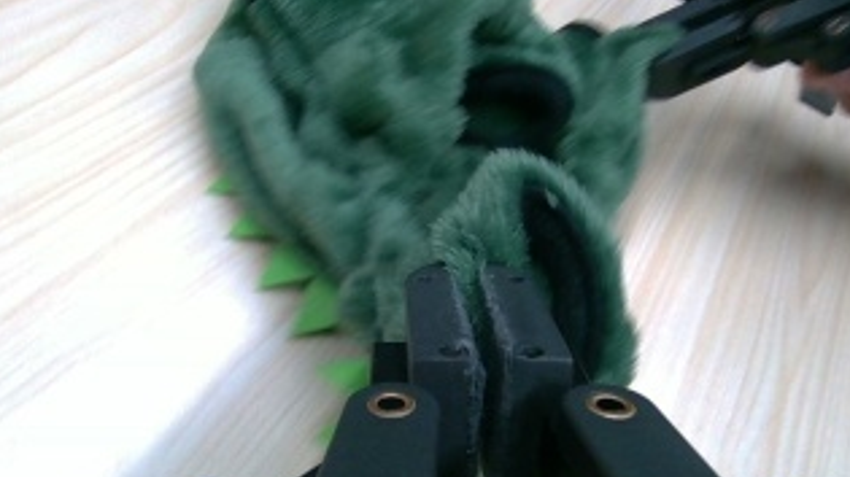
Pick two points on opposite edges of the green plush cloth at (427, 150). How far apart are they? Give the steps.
Physical size ≈ 15.5 cm
Opposite edges: (208, 124), (633, 176)
Size in the image = √((633 - 208)² + (176 - 124)²) = 428 px
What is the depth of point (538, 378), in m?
0.079
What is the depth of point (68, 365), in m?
0.160
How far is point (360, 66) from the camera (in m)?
0.188
